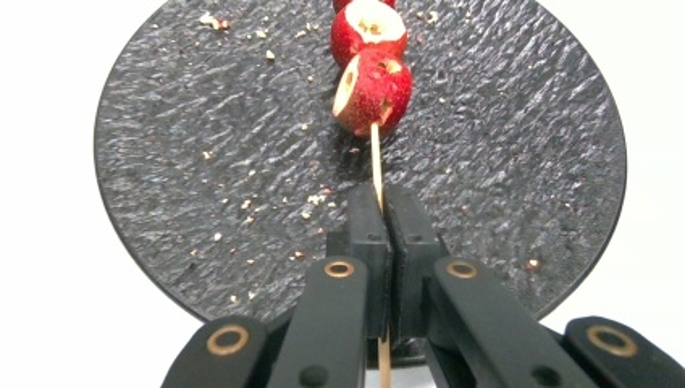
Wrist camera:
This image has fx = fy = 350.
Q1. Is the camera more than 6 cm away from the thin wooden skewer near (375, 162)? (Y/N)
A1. Y

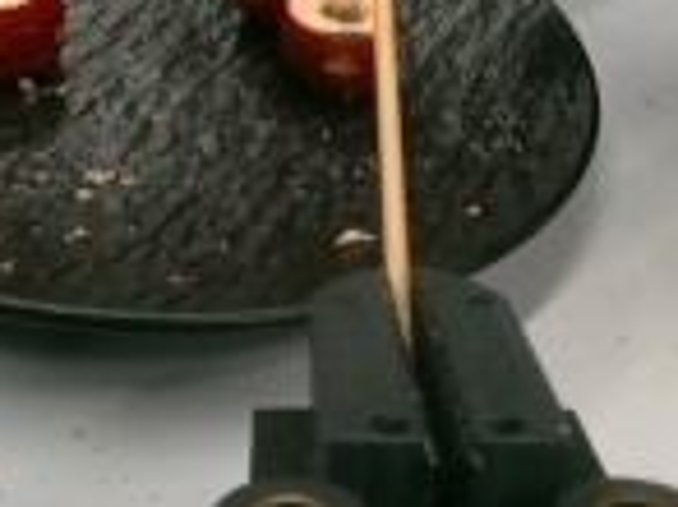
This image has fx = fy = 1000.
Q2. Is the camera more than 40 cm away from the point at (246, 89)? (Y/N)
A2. N

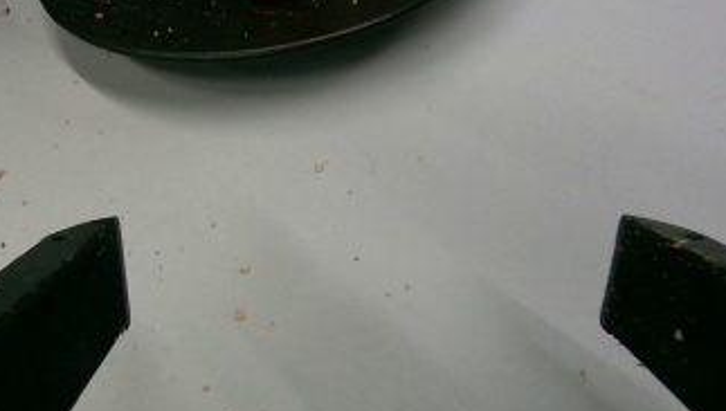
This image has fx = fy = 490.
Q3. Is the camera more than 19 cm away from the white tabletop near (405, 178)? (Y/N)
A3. N

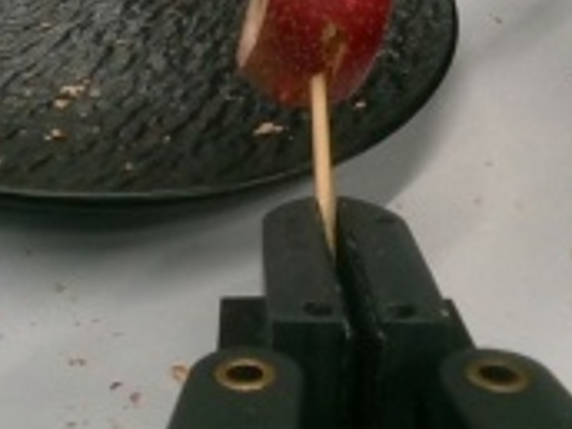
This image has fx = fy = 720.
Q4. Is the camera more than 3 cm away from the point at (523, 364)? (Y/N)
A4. Y

